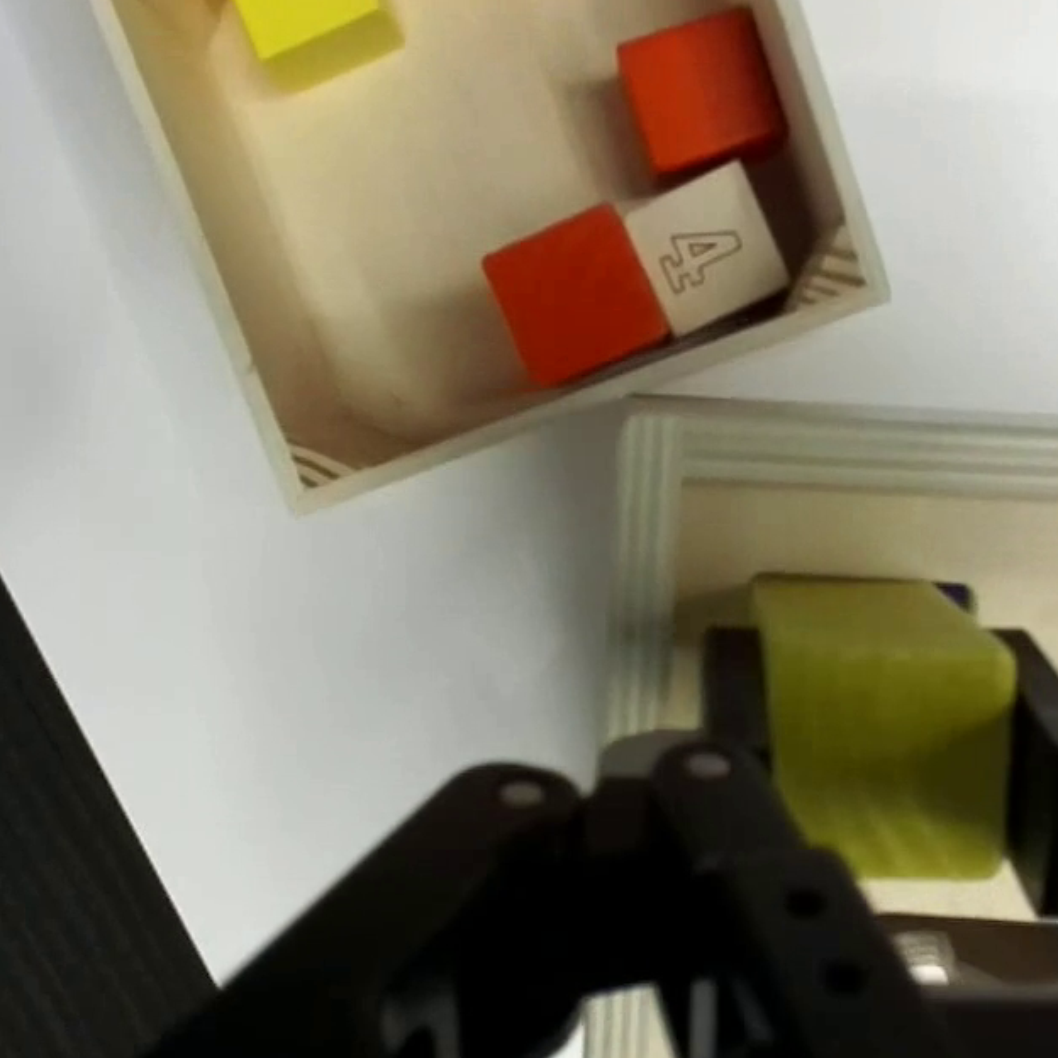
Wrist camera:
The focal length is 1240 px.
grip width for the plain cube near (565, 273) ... 1.2 in
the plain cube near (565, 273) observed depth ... 9.8 in
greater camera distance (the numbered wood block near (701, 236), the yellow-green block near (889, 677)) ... The numbered wood block
